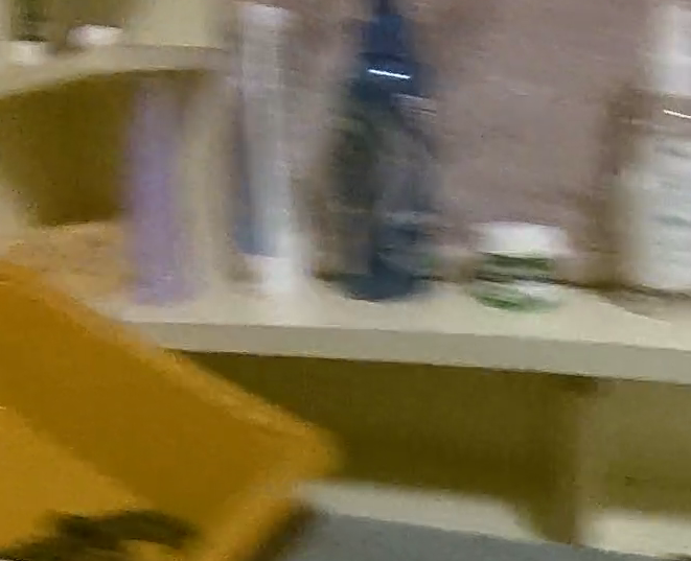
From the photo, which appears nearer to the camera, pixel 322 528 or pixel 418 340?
pixel 418 340

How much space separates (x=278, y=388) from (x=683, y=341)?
0.231 m

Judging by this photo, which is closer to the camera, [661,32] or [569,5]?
[661,32]

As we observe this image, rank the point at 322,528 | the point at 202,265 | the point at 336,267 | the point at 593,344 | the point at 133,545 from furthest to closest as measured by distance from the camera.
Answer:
the point at 202,265
the point at 336,267
the point at 322,528
the point at 133,545
the point at 593,344

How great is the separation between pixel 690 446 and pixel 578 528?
0.095 m

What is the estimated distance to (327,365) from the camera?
418 mm

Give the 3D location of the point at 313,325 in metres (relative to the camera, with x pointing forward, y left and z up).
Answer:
(0.322, 0.013, -0.018)

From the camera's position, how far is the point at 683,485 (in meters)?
0.349

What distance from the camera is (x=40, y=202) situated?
17.75 inches

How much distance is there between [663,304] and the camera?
294mm

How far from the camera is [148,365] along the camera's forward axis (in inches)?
13.25

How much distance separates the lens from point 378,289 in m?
0.350

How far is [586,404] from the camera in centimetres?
27.8

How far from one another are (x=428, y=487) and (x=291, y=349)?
4.21 inches

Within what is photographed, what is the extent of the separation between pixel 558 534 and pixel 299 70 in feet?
0.818

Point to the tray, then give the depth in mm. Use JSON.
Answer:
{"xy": [20, 354], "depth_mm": 358}

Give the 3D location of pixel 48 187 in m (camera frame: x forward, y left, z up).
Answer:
(0.457, 0.185, 0.062)

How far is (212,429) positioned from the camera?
1.068 ft
